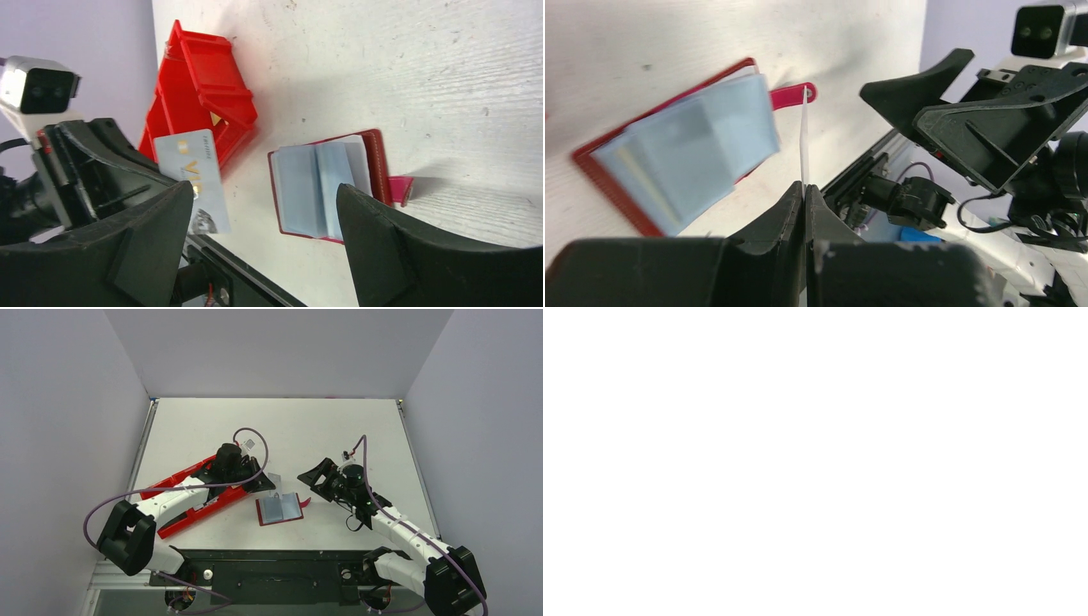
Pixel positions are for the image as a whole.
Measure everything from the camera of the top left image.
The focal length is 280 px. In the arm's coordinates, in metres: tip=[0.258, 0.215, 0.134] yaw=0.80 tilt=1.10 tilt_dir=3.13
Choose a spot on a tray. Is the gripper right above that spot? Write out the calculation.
Tray: pixel (205, 102)
Spot straight below the gripper: (393, 160)
Offset right in the image ≈ -0.192 m
Offset up in the image ≈ 0.046 m
Image right, in the arm's axes = (cos(yaw), sin(yaw)) = (cos(0.80), sin(0.80)) = (0.697, 0.717)
Image up, in the arm's axes = (-sin(yaw), cos(yaw)) = (-0.717, 0.697)
Move = offset right × image right + offset up × image up = -0.192 × (0.697, 0.717) + 0.046 × (-0.717, 0.697) = (-0.167, -0.106) m
New position = tip + move = (0.258, 0.215) + (-0.167, -0.106) = (0.091, 0.109) m
Length of the move = √((-0.167)² + (-0.106)²) = 0.198 m
Lined up (within 0.02 m)? 0.198 ≥ 0.02, so no
